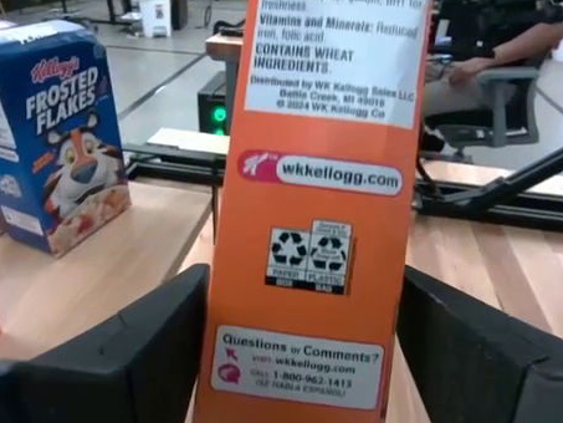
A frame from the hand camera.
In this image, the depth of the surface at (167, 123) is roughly 3.05 m.
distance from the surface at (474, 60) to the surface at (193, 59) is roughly 3.65 m
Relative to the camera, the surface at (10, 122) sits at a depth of 0.20 m.
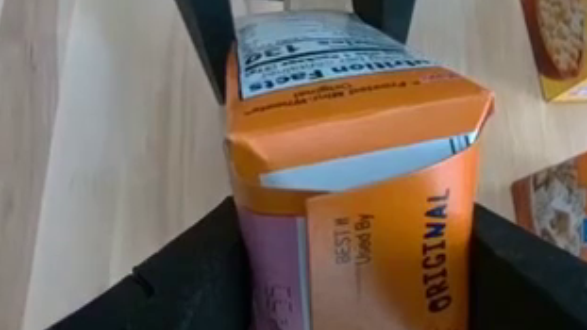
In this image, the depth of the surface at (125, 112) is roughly 0.40 m.
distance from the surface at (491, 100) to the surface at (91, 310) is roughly 0.06 m
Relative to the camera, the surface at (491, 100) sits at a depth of 0.08 m.
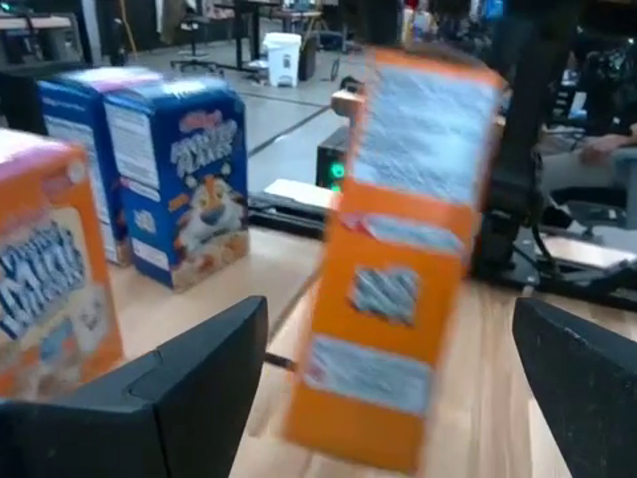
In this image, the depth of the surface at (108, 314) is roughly 0.23 m.
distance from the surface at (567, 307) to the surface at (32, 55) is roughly 4.10 m
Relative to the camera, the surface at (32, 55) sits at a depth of 3.44 m.
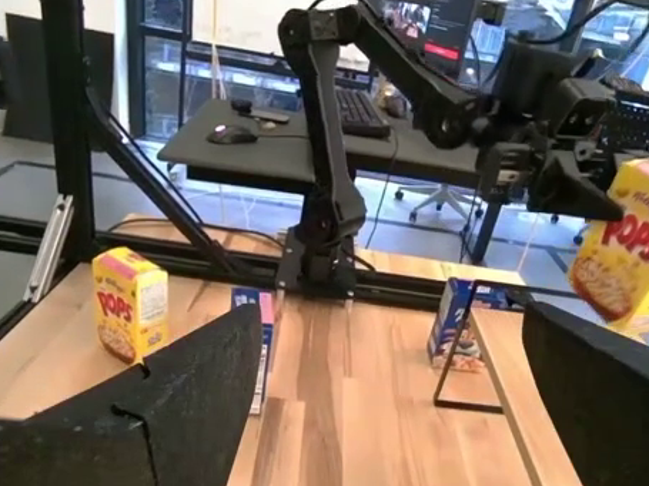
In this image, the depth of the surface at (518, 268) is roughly 2.80 m.
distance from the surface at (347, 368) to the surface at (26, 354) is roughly 0.38 m
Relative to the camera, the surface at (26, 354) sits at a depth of 0.55 m.
